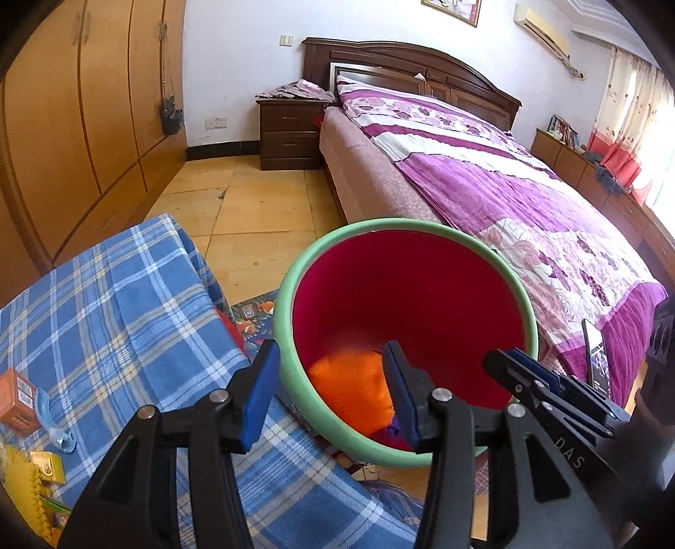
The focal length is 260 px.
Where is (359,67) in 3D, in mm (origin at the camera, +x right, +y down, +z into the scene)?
(178, -1508, 1385)

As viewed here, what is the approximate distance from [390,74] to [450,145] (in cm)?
97.9

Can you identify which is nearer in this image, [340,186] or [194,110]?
[340,186]

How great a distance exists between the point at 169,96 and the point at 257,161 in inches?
34.20

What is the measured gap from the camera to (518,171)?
95.8 centimetres

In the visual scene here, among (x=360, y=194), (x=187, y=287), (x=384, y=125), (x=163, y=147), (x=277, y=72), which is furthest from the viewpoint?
(x=277, y=72)

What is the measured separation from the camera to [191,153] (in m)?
1.687

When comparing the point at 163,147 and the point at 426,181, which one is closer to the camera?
the point at 426,181

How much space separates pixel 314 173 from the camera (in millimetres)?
1695

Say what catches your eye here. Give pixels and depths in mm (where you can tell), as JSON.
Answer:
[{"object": "bin", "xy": [291, 304], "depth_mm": 193}, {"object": "orange box", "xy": [15, 400]}, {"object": "blue checked cloth", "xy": [126, 320], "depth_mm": 184}, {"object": "orange net", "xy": [349, 392]}, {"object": "pale blue scrap", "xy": [57, 435]}, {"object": "yellow net", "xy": [21, 494]}]

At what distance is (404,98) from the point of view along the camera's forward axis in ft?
4.679

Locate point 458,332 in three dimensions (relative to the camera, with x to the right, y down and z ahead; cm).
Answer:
(15.7, 6.6, 29.7)

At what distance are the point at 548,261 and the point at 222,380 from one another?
0.519m

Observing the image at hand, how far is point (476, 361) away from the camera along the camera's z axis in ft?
0.866

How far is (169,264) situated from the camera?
24.1 centimetres

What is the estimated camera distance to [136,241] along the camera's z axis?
0.261 m

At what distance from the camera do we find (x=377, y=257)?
0.293 metres

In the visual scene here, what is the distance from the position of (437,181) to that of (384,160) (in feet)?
0.836
